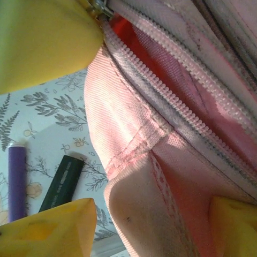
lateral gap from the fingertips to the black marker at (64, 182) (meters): 0.09 to the left
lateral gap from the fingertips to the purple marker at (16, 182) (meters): 0.14 to the left
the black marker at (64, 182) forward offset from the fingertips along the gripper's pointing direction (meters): 0.10
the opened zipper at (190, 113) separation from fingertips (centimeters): 5
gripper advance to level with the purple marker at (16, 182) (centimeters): 11
